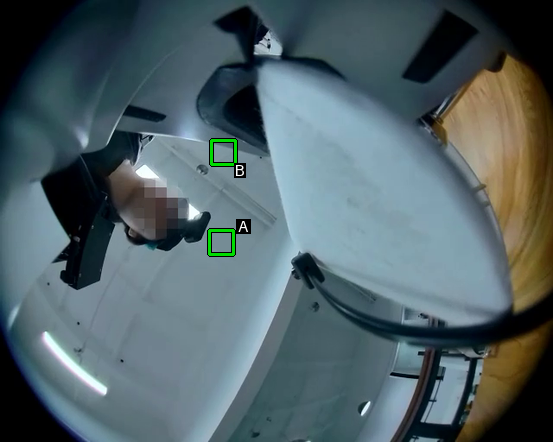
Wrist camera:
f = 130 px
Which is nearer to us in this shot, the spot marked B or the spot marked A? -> spot marked A
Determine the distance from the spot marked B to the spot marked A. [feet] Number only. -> 5.3
